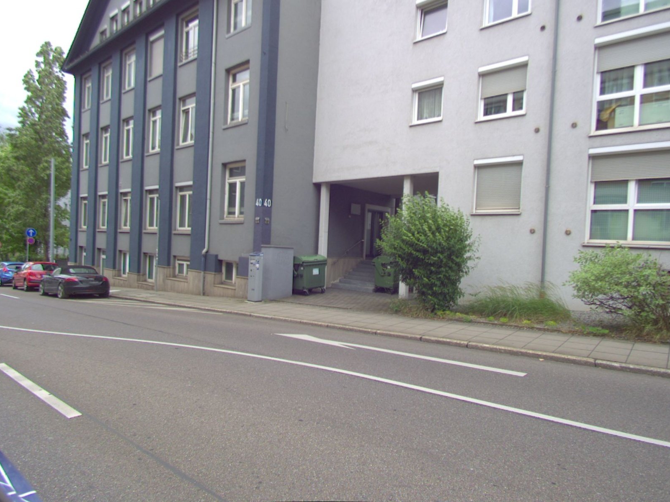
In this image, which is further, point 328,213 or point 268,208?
point 328,213

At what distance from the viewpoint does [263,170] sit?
14.9m

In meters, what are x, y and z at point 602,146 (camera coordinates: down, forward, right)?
(-2.56, 10.67, 6.71)

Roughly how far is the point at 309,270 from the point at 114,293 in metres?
10.4

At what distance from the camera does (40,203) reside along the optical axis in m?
34.1

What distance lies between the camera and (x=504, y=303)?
10.3m

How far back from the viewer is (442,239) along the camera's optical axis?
10565 mm

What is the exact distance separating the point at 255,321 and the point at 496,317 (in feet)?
20.0

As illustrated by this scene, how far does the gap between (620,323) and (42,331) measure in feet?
39.9

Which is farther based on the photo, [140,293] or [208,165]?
[140,293]

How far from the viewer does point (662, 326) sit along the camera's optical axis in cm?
809

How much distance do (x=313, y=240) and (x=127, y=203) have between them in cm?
1191

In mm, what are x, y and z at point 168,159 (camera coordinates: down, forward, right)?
(-4144, 19185, -7721)

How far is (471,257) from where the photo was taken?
12710 mm

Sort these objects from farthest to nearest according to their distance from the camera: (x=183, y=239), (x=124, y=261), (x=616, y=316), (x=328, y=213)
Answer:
(x=124, y=261), (x=183, y=239), (x=328, y=213), (x=616, y=316)

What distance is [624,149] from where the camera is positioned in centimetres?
1037

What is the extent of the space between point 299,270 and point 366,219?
19.2 ft

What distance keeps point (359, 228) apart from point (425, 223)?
28.9 feet

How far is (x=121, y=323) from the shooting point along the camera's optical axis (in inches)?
397

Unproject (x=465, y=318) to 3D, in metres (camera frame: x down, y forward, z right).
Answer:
(1.59, 10.14, 3.13)

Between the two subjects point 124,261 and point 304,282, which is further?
point 124,261

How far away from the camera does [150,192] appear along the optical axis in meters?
21.2

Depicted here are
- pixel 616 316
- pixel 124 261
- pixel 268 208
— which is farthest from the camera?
pixel 124 261
